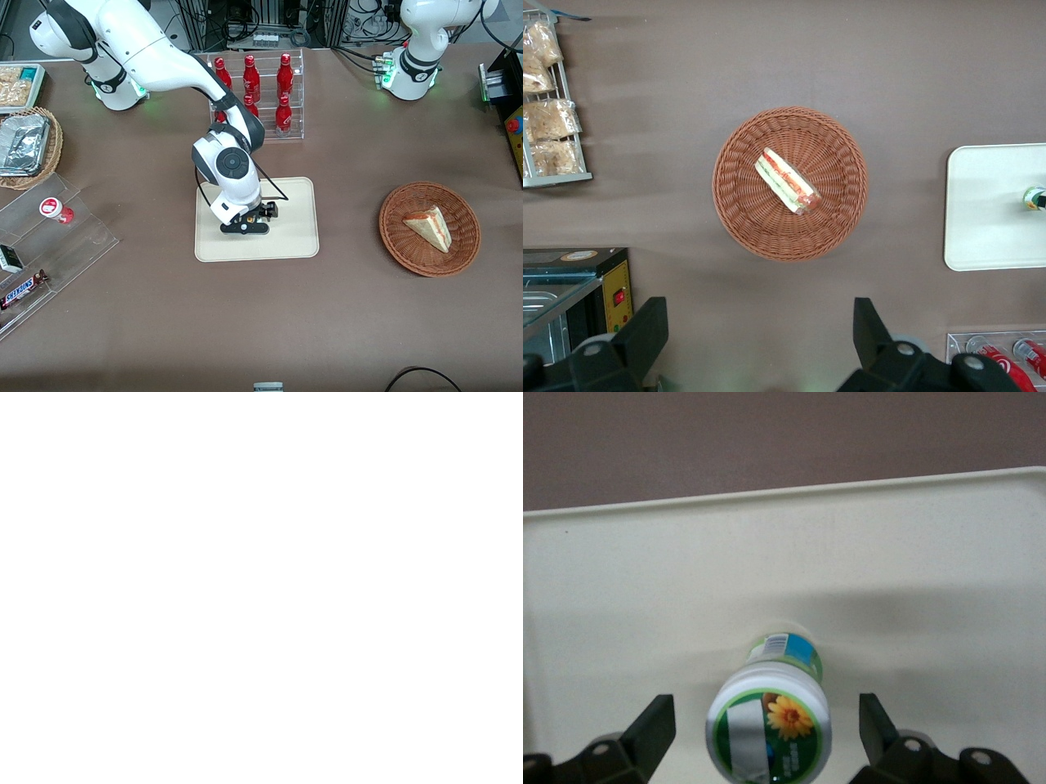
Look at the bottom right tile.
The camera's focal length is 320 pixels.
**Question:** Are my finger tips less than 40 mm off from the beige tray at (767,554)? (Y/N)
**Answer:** N

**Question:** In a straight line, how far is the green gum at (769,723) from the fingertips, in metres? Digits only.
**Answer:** 0.023

